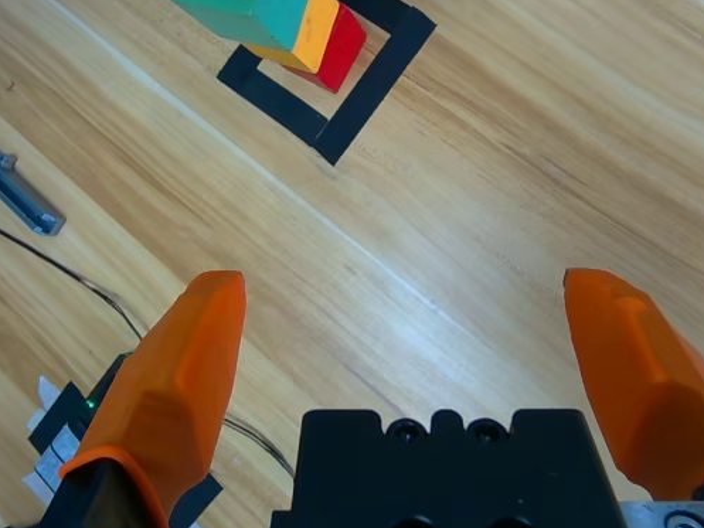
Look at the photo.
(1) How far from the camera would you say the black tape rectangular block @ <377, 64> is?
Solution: 33.0 centimeters.
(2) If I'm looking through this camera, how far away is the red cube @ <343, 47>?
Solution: 30.8 centimeters.
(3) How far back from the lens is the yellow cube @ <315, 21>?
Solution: 27.1 centimeters.
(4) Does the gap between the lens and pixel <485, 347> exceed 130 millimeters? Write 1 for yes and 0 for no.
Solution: 1
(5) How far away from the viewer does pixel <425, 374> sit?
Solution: 31.9 centimeters.
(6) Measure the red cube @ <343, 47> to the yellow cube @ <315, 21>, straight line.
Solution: 4.0 centimeters.
